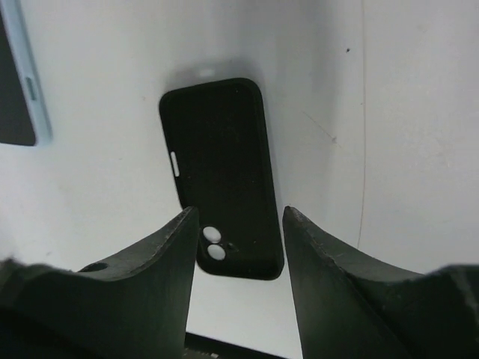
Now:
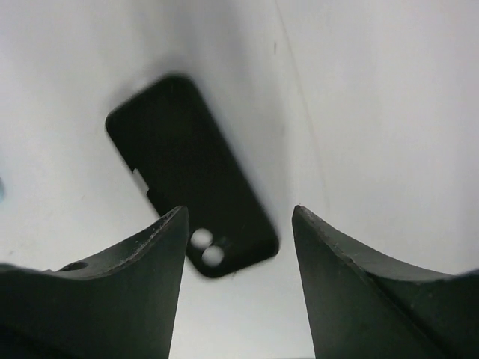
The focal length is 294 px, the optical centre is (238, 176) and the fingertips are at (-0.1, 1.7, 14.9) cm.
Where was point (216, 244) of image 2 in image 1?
[222, 245]
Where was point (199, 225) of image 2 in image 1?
[213, 223]
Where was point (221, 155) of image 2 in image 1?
[259, 162]
